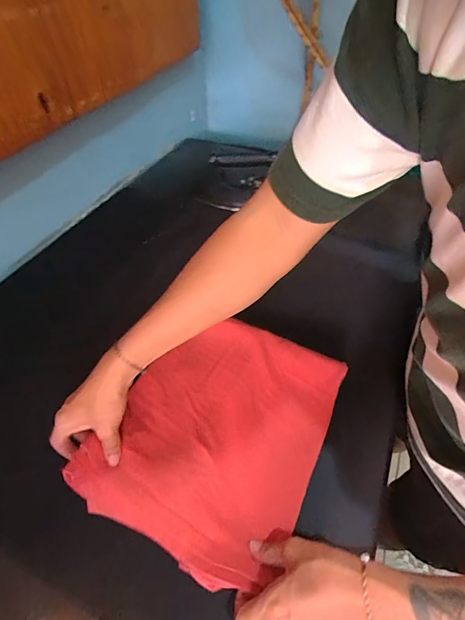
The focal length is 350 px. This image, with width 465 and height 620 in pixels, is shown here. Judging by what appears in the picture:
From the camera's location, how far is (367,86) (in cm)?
23.9

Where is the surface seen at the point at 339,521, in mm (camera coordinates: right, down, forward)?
(133, 262, 433)

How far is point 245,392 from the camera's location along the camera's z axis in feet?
1.73

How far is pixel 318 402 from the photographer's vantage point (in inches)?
19.83

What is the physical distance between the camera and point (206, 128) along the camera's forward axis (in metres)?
1.33

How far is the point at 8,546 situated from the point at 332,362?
18.89 inches

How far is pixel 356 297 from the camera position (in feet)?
2.40

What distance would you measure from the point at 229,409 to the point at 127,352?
18.9 cm

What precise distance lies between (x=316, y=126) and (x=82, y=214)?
2.457 ft

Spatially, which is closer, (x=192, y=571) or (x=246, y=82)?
(x=192, y=571)

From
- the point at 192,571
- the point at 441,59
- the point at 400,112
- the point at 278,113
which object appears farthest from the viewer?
the point at 278,113

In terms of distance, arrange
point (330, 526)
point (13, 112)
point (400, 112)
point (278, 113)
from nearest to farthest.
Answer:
point (400, 112)
point (330, 526)
point (13, 112)
point (278, 113)

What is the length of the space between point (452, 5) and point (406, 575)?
414 millimetres

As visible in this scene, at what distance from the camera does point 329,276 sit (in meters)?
0.74

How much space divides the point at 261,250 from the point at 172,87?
926mm

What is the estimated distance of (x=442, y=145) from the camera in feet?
0.77

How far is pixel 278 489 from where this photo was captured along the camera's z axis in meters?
0.44

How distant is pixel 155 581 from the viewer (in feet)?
1.35

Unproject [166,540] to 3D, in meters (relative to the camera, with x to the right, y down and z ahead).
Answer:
(-0.075, 0.263, 0.400)

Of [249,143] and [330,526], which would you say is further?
[249,143]

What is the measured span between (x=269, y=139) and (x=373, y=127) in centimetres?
146.7

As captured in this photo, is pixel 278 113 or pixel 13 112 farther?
pixel 278 113

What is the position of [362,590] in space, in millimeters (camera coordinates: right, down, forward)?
(114, 246, 306)
